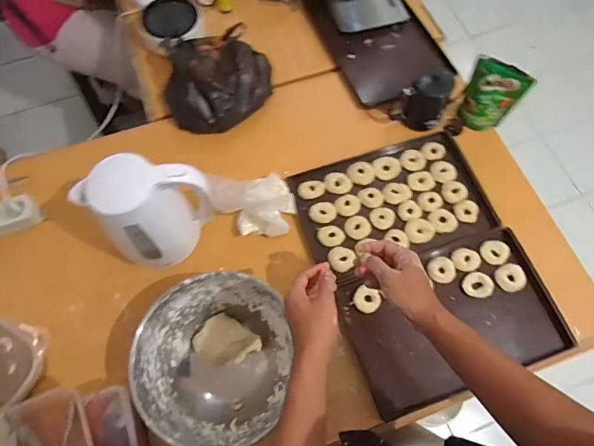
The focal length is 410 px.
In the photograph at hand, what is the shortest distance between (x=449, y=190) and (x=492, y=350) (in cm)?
43.6

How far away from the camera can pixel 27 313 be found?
816mm

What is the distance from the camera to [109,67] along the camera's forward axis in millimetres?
1311

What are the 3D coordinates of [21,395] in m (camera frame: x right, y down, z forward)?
(-0.435, 0.271, 0.654)

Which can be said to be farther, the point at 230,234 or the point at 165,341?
the point at 230,234

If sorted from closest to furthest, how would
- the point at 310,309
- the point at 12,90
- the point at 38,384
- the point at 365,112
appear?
the point at 310,309
the point at 38,384
the point at 365,112
the point at 12,90

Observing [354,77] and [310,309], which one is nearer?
[310,309]

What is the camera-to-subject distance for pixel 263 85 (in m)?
0.889

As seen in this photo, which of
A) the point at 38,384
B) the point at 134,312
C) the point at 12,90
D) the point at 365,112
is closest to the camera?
the point at 38,384

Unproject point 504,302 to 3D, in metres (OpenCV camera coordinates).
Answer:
(0.381, 0.146, 0.761)

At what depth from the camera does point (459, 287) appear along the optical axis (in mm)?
771

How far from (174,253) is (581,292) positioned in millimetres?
760

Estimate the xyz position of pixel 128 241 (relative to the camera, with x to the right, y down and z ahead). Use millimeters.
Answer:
(-270, 30, 666)

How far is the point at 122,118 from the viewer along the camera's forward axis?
1.544 meters

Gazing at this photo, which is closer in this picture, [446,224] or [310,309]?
[310,309]

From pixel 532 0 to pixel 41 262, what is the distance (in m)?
2.322

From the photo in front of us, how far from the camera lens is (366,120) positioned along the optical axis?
917 mm

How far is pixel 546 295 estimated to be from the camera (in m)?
0.754

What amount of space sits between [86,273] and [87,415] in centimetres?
33.7

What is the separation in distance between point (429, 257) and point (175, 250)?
47.4 centimetres

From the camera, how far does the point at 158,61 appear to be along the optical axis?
0.954m

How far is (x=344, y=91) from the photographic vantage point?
918 millimetres

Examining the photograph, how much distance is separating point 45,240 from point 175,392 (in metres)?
0.410
